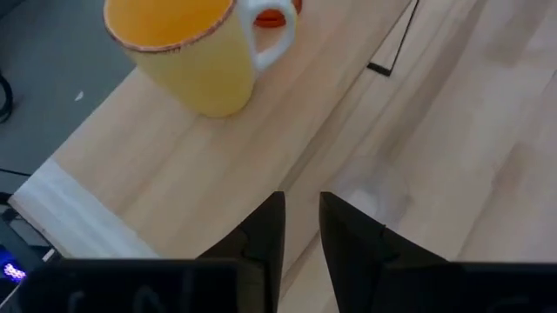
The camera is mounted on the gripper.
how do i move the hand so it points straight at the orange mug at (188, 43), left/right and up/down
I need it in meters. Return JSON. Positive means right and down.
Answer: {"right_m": -0.060, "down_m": -0.062}
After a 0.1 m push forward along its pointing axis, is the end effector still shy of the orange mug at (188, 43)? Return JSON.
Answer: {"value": false}
